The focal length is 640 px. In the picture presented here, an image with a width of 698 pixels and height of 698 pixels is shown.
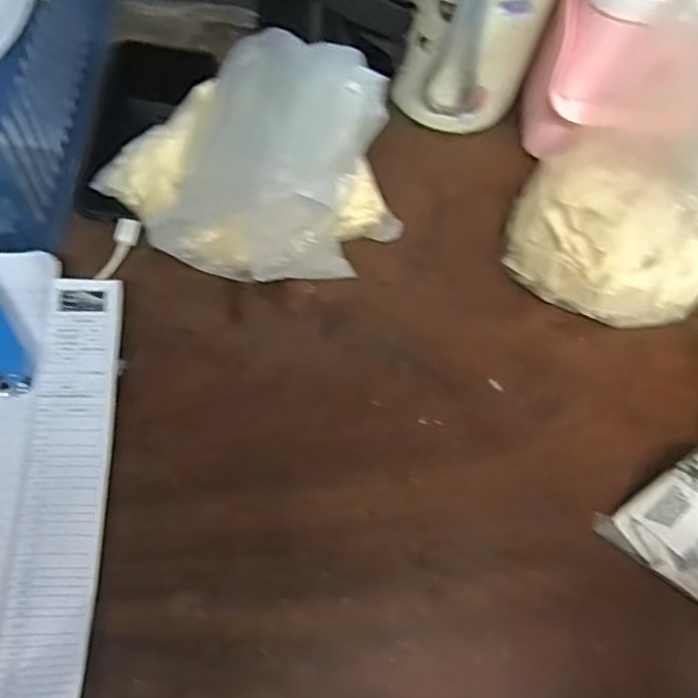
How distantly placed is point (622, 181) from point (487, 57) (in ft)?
0.398

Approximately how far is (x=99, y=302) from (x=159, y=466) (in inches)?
4.23

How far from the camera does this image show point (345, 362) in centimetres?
42.1

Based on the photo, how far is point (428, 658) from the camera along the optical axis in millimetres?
337

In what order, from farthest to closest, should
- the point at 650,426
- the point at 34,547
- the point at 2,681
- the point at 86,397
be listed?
the point at 650,426 → the point at 86,397 → the point at 34,547 → the point at 2,681

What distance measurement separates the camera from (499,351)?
0.436m

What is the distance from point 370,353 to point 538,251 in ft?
0.427

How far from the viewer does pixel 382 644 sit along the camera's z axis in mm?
337

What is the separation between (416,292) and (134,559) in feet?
0.830

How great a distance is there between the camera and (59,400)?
361mm

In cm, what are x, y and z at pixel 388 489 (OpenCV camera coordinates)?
(2.4, 8.8, 38.3)

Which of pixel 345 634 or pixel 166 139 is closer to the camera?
pixel 345 634

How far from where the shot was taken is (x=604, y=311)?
1.413 feet

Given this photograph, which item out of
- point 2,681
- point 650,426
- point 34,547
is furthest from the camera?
point 650,426

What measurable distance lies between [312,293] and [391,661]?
239mm

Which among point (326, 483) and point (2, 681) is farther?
point (326, 483)

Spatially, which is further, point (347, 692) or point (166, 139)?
point (166, 139)

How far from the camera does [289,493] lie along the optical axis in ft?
1.233

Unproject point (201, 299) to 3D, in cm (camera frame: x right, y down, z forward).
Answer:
(-9.8, -3.0, 42.7)

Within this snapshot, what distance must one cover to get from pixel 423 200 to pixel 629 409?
20.5 cm

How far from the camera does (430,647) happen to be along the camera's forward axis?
34.0 centimetres

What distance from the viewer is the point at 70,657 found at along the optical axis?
0.975 ft

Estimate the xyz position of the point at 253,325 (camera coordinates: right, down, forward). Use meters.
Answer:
(-0.063, -0.012, 0.424)
